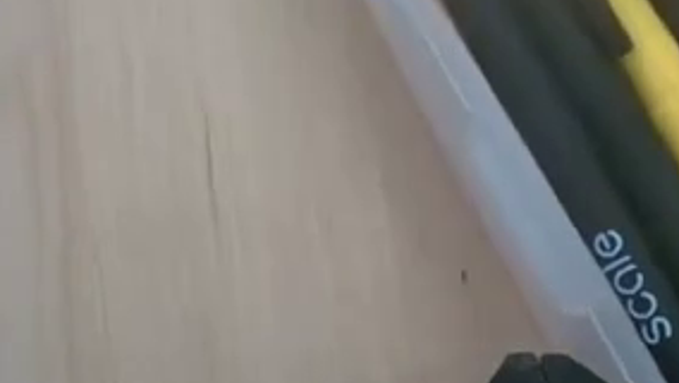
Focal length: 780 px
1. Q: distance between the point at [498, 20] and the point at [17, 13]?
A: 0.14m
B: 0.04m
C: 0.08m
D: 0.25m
C
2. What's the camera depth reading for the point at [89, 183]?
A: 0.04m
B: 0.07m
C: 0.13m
C
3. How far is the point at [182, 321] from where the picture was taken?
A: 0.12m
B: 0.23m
A
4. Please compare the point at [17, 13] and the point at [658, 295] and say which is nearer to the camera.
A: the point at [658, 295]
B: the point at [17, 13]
A
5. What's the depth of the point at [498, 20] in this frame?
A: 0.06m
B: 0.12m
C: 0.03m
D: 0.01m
B
